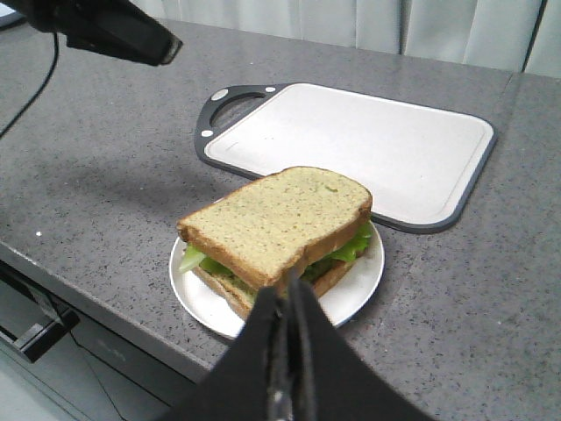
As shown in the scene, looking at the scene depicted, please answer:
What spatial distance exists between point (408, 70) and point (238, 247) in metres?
0.52

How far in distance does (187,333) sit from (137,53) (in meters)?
0.22

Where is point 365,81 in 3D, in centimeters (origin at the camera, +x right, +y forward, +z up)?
(13.9, 68.5, 18.8)

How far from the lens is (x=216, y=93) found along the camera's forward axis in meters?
0.62

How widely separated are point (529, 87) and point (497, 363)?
479 mm

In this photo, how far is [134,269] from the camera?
397 mm

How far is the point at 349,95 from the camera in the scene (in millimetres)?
633

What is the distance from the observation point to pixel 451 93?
63.2 centimetres

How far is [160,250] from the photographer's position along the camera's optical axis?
1.359 feet

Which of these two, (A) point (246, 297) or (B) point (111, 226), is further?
(B) point (111, 226)

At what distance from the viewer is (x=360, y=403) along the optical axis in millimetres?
64

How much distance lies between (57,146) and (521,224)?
1.834 feet

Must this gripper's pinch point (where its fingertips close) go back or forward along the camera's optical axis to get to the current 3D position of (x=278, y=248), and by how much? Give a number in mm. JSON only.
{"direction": "forward", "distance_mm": 191}

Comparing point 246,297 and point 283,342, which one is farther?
point 246,297

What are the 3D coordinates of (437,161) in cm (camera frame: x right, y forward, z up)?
(18.0, 48.9, 4.3)

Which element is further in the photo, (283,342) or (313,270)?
(313,270)

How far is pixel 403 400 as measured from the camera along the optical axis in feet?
0.21

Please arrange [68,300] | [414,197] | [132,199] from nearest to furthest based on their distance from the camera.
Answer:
[68,300] → [414,197] → [132,199]

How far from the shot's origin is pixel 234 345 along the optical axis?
3.30 inches

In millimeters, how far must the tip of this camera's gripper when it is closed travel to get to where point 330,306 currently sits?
237

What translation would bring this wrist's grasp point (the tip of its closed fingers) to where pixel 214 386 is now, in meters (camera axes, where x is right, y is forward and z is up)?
(-0.013, -0.047, 0.002)

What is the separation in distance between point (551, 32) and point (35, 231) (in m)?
0.72

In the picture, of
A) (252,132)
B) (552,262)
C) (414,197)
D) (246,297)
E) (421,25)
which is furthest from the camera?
(421,25)

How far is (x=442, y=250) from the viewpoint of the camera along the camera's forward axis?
0.39 meters

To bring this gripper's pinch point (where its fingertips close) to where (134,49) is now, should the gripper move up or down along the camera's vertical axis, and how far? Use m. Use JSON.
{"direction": "up", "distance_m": 0.144}

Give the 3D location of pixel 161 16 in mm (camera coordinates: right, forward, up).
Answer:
(-272, 1018, 430)

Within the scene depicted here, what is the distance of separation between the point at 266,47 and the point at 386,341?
2.130ft
